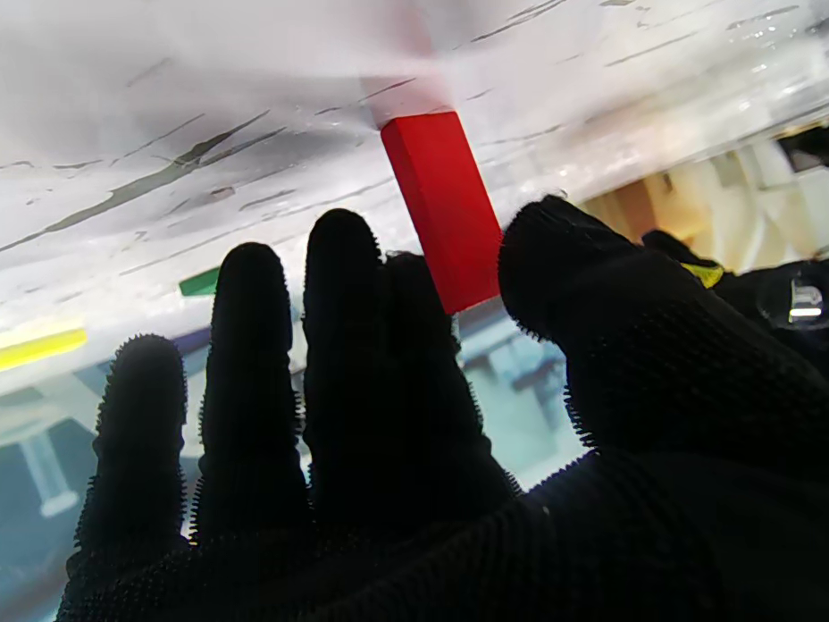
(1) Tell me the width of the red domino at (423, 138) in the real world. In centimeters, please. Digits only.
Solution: 1.7
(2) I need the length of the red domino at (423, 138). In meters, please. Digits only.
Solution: 0.040
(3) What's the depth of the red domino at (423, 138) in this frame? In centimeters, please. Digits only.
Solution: 10.0
